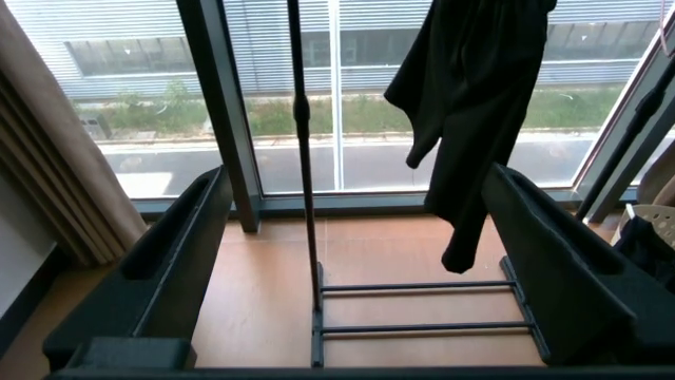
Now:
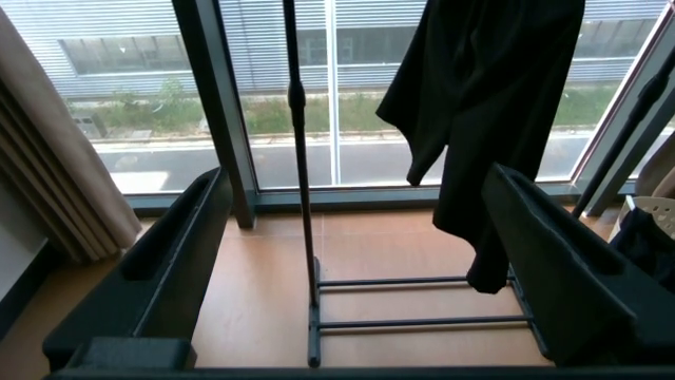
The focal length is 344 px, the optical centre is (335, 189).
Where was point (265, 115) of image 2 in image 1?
[268, 117]
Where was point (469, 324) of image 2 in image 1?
[473, 329]
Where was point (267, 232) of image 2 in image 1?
[271, 237]
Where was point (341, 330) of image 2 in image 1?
[344, 335]
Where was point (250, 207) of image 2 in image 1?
[254, 212]
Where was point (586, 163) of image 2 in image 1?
[589, 168]
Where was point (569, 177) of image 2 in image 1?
[570, 183]
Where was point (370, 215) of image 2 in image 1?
[374, 219]
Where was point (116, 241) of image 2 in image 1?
[123, 245]
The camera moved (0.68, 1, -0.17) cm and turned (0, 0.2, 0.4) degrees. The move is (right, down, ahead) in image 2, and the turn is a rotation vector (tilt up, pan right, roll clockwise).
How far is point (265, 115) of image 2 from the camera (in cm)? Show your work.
Same point in image 1: (268, 117)
Lens distortion: small
Without the rotation = (268, 117) rotated by (0, -0.2, -0.4) degrees = (266, 117)
Shift in y = 117 - 115 = 2 px, too small to triangulate
Depth ~ 95.5 cm
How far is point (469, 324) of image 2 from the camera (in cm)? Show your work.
Same point in image 1: (473, 329)
Lens distortion: small
Without the rotation = (473, 329) rotated by (0, -0.2, -0.4) degrees = (473, 328)
Shift in x = 473 - 469 = 4 px, too small to triangulate
Depth ~ 89.4 cm
